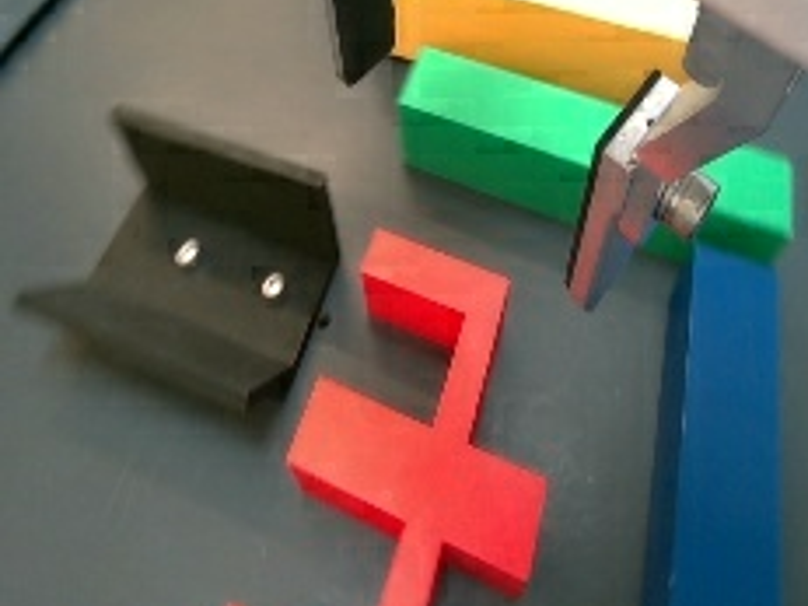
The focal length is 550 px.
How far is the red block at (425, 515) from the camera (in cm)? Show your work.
True size ~ 9.8 cm
Endpoints: (288, 461), (533, 557)
Apparent size = sqrt((533 - 288)**2 + (557 - 461)**2) = 263 px
Depth = focal length * true size / apparent size = 550 * 9.8 / 263 = 20.5 cm
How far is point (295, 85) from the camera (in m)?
0.349
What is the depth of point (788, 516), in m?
0.235
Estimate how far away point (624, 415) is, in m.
0.255
